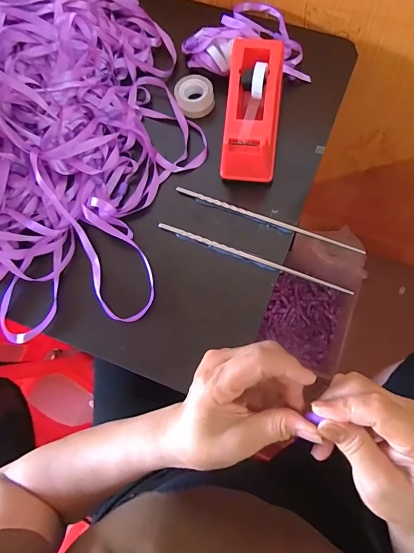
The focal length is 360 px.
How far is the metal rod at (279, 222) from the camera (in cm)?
40.2
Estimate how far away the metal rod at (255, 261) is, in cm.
39.2
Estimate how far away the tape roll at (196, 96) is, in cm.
45.2
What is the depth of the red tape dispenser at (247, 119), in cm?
40.8
